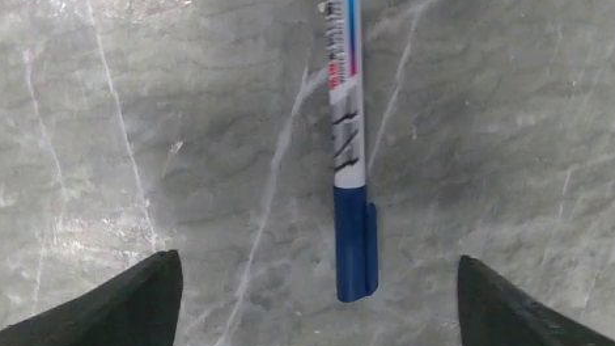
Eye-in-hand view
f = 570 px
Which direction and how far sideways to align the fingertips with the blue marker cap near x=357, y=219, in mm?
11 millimetres right
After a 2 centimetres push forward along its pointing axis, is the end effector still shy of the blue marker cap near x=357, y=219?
Yes
